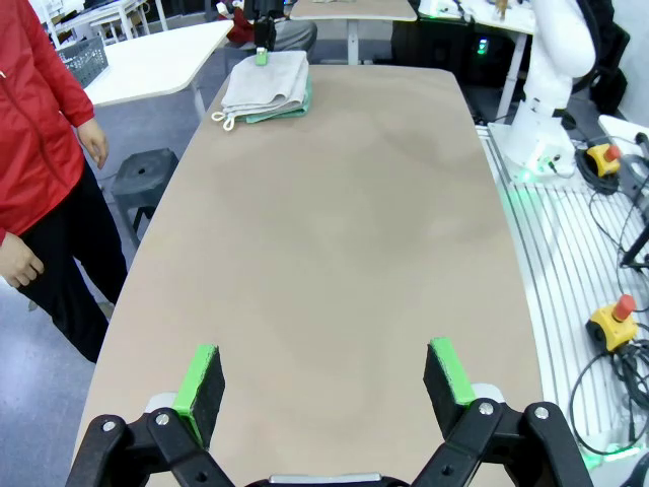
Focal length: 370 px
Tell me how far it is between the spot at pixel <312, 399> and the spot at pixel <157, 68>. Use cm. 111.6 centimeters.
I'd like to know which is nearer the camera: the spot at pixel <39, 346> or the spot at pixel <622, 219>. The spot at pixel <622, 219>.
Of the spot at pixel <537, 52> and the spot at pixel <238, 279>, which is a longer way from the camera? The spot at pixel <537, 52>.
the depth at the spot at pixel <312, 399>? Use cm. 40.9 centimeters.
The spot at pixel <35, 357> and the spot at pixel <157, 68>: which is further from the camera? The spot at pixel <35, 357>.
